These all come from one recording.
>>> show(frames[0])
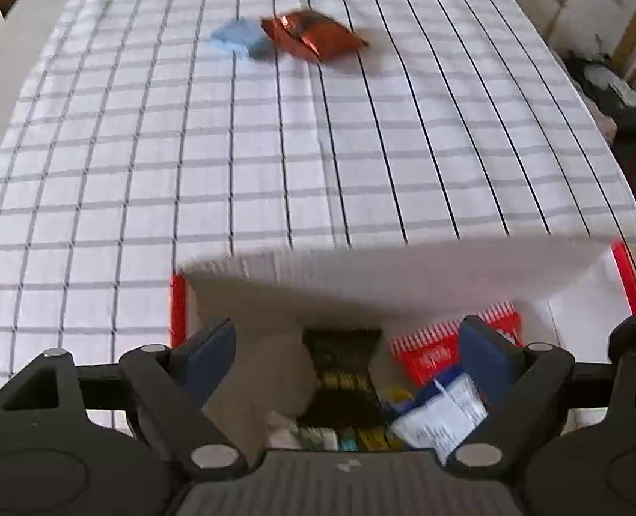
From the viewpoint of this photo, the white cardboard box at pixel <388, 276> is 267 millimeters away.
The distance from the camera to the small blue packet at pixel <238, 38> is 456 millimeters.
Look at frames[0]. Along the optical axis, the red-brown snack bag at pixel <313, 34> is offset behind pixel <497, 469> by 352 millimeters.
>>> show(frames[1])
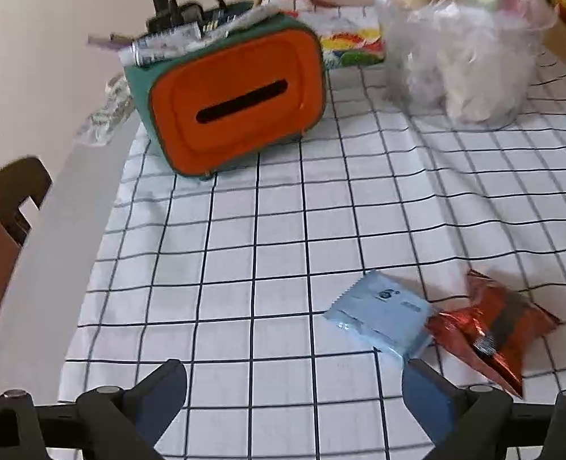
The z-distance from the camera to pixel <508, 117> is 468 millimeters.
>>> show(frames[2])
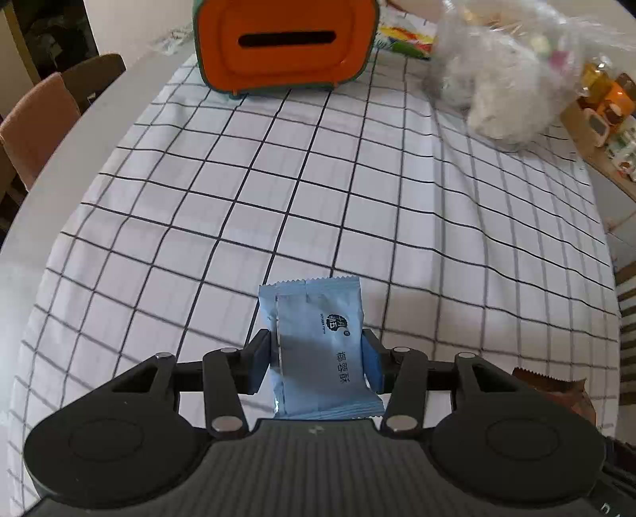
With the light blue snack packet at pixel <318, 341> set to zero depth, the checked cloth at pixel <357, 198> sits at 128 millimeters.
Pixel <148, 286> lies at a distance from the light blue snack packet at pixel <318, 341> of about 155 millimeters.
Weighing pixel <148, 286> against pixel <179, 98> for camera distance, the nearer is pixel <148, 286>.
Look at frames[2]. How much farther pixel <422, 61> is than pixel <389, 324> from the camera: 165 millimeters.
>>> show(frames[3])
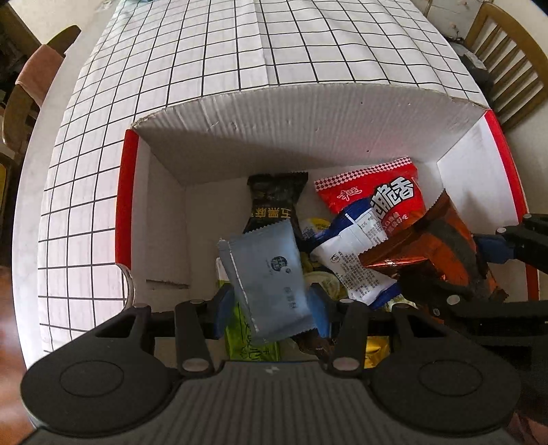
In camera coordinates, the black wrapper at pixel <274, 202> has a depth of 201 millimeters.
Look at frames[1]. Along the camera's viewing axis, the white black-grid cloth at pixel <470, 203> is 388 millimeters out.
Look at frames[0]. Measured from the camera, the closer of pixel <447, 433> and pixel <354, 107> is pixel <447, 433>.
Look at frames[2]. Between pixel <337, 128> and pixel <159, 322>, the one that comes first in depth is pixel <159, 322>.
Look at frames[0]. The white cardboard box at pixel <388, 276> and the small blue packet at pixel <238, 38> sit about 344 millimeters from each other.
